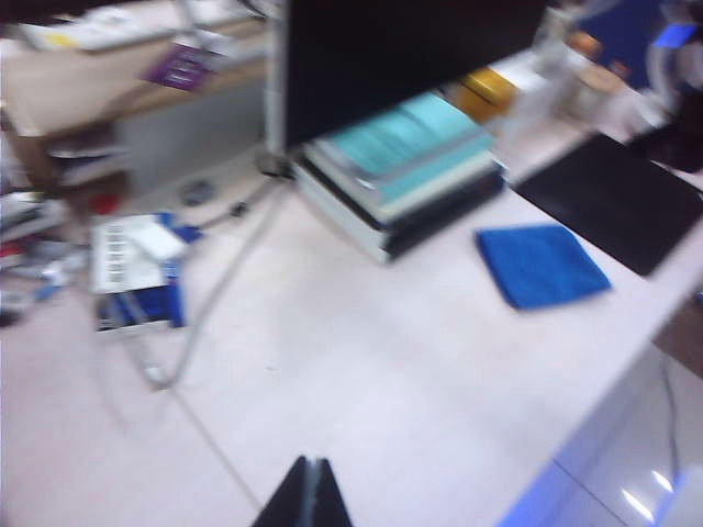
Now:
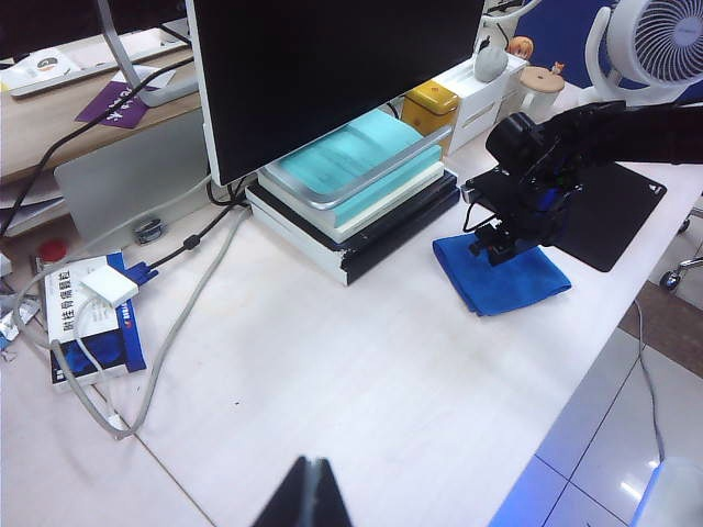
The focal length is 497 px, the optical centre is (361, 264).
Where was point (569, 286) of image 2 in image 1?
[607, 286]
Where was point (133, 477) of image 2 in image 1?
[168, 428]
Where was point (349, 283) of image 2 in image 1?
[389, 264]
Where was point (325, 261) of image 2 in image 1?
[366, 240]
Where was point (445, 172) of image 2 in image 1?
[493, 163]
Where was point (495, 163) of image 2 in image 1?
[545, 158]
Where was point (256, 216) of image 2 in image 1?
[301, 190]
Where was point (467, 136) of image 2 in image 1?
[518, 128]
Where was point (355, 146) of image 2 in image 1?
[407, 128]
